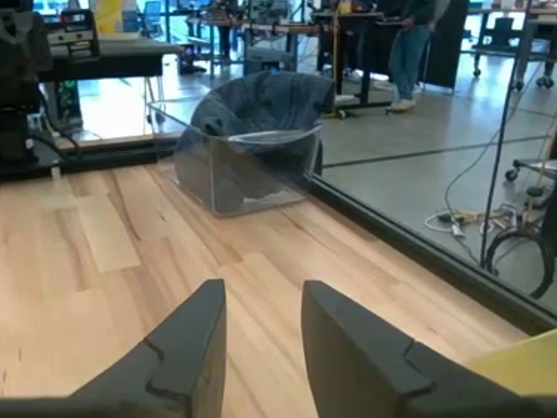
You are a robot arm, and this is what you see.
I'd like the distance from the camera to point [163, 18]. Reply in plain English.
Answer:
Measured from the camera, point [163, 18] is 477.8 cm away.
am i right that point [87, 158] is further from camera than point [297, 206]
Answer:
Yes
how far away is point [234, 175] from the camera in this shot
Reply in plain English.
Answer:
The depth of point [234, 175] is 55.6 cm.
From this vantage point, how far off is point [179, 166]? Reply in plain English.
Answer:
Along the camera's viewing axis, point [179, 166] is 63.9 cm out.
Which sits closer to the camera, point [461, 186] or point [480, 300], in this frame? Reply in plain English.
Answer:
Looking at point [461, 186] and point [480, 300], what sits nearer the lens is point [480, 300].
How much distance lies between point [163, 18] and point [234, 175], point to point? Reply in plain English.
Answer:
The distance from point [163, 18] to point [234, 175] is 476.1 cm.
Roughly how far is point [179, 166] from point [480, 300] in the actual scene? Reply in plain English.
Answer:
From point [179, 166] to point [480, 300] it is 39.4 cm.
